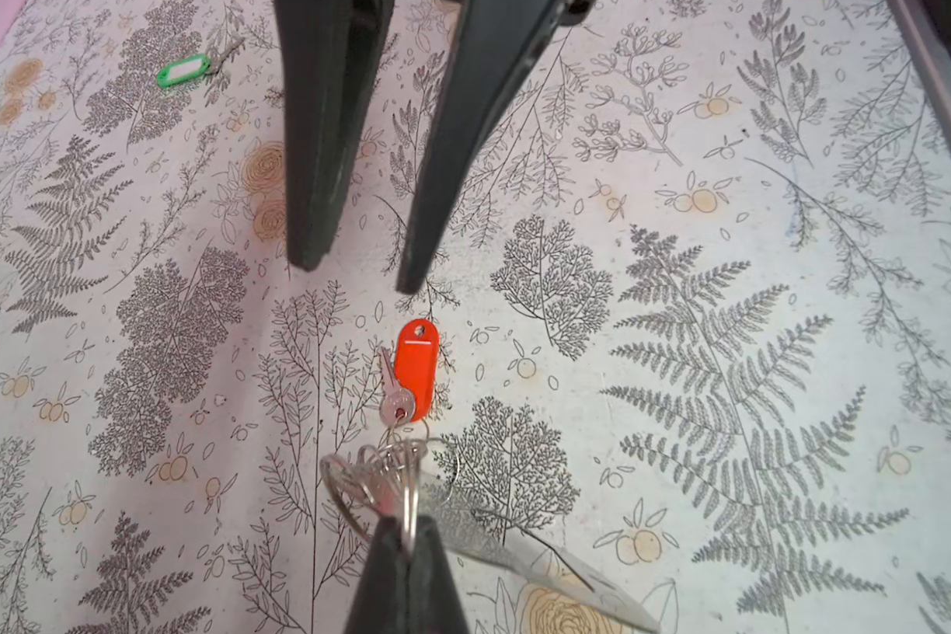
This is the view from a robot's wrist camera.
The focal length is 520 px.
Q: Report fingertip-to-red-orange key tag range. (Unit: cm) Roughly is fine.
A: 18
